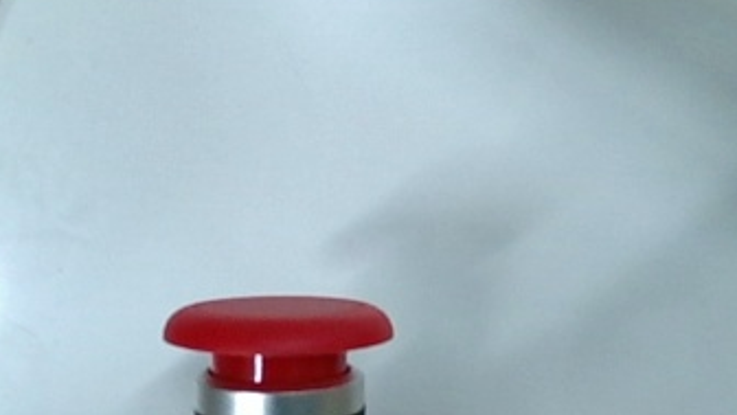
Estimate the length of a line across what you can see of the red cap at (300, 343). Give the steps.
Actual size ~ 3.5 cm
Endpoints: (172, 343), (378, 343)
Apparent size = 378 - 172 = 206 px
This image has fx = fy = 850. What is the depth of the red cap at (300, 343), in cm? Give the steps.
Distance from the camera = focal length * actual size / apparent size = 850 * 3.5 / 206 = 14.4 cm
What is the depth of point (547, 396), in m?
0.200
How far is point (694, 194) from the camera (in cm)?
18.9
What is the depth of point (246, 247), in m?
0.195
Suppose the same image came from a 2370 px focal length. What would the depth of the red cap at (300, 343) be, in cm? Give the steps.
Distance from the camera = focal length * actual size / apparent size = 2370 * 3.5 / 206 = 40.3 cm
